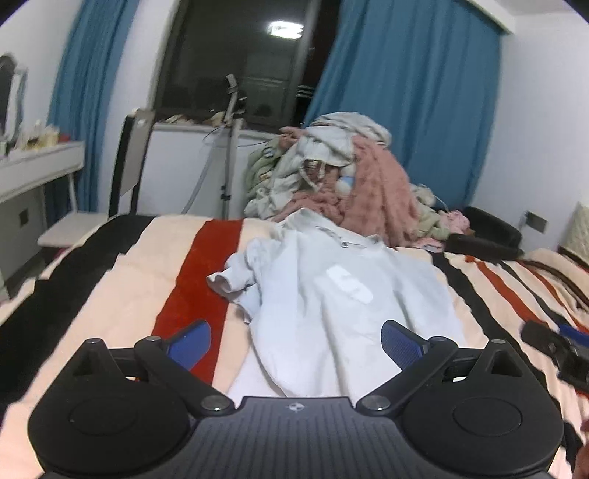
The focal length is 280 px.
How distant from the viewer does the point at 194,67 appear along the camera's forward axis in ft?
4.488

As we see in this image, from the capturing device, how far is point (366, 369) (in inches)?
12.14

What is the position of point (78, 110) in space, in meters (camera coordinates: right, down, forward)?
(-1.324, -0.912, 1.126)

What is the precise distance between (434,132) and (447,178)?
1.182 feet

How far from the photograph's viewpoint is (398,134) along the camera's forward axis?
157.9 centimetres

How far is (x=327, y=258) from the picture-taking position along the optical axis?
1.721 ft

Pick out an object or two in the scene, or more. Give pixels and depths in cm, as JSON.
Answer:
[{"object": "pale blue sweatshirt", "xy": [331, 295], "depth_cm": 43.1}, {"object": "chair", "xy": [125, 173], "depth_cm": 90.9}]

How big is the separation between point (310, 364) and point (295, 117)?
66.37 inches

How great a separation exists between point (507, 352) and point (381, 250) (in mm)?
571

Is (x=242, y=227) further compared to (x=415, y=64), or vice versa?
(x=415, y=64)

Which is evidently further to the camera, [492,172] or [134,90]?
[492,172]

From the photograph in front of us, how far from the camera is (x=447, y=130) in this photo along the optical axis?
1573 mm

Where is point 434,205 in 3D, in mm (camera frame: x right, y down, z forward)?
(960, -357, 1670)

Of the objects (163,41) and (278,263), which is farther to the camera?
(163,41)

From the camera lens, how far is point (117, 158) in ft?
2.707

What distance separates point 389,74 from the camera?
54.73 inches

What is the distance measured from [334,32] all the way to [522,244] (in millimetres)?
1873

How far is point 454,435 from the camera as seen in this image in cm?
4.5
